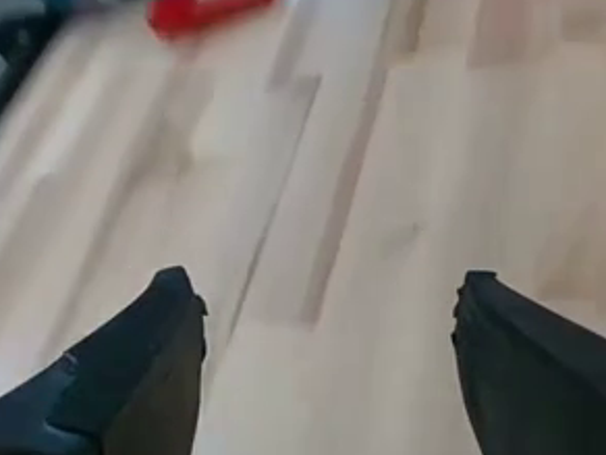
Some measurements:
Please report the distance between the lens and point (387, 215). about 301 mm
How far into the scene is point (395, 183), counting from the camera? about 309 mm
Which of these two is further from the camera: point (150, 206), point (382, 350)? point (150, 206)
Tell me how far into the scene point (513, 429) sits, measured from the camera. about 87 mm
